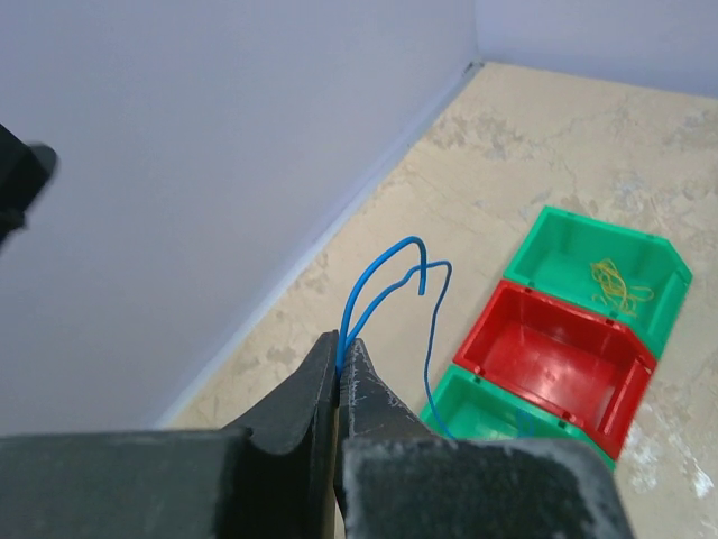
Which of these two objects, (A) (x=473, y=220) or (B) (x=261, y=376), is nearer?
(B) (x=261, y=376)

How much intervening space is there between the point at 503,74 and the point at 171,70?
62.9 cm

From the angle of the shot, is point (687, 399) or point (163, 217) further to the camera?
point (163, 217)

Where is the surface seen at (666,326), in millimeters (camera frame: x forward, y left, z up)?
(479, -333, -59)

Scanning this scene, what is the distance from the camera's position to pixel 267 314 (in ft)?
2.254

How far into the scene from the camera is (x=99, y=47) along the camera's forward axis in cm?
42.4

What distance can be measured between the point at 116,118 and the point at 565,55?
30.01 inches

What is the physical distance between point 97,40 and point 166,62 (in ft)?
0.226

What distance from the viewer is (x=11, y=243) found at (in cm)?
43.2

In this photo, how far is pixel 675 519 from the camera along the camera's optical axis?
415 mm

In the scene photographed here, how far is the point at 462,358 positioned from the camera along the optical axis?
47.7cm

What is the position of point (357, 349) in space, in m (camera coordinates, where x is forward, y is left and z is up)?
(0.128, 0.003, -0.022)

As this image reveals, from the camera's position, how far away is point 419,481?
0.031 metres

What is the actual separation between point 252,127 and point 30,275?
12.24 inches

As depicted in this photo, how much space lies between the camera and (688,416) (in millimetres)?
457

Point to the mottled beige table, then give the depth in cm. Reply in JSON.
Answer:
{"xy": [561, 156], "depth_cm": 69.6}

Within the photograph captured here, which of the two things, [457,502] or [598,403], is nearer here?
[457,502]

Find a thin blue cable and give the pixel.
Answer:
(368, 273)

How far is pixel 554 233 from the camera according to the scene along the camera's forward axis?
0.564 m
